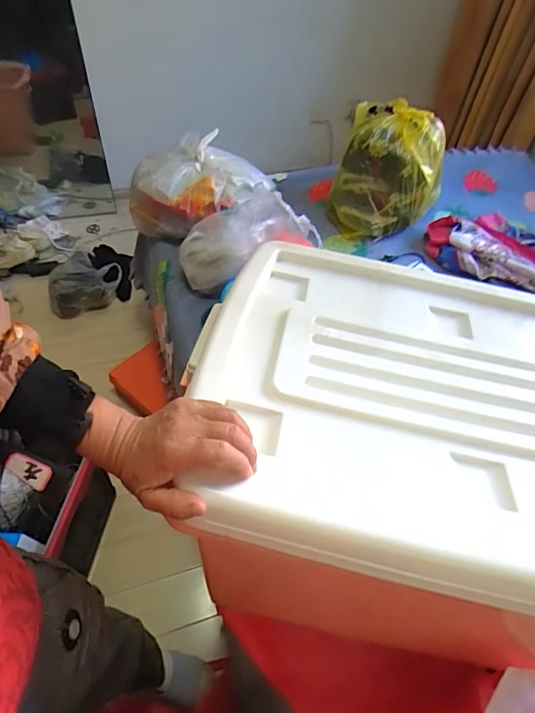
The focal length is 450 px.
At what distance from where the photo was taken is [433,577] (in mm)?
373

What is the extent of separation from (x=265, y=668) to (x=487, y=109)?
8.065 feet

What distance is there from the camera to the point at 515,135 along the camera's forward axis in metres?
2.03

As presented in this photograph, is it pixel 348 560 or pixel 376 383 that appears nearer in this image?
pixel 348 560

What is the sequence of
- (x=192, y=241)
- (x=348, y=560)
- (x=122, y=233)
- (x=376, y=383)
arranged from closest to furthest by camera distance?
(x=348, y=560)
(x=376, y=383)
(x=192, y=241)
(x=122, y=233)

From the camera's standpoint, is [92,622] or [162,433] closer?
[162,433]

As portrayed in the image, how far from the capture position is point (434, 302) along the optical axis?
653 mm

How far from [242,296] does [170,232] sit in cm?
76.3

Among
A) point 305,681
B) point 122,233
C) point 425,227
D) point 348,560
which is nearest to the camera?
point 348,560

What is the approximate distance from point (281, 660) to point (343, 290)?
562mm

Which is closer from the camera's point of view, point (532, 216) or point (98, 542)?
point (98, 542)

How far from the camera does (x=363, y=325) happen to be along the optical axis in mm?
592

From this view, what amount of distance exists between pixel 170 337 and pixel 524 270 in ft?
3.31

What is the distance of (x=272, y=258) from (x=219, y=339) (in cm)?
18.8

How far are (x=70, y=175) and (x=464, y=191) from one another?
6.212 feet

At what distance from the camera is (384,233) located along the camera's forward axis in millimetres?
1368

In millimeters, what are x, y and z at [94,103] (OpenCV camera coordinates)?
(-913, -1335, 2381)

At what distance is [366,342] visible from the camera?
556mm

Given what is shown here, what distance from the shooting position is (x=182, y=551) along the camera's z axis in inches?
50.35

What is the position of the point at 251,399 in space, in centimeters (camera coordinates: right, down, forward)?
(-1.7, 4.6, 47.5)

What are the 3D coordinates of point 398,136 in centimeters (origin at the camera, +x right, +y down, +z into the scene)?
(36.0, -60.7, 124.3)

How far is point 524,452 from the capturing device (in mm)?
476

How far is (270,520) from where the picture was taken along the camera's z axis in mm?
376
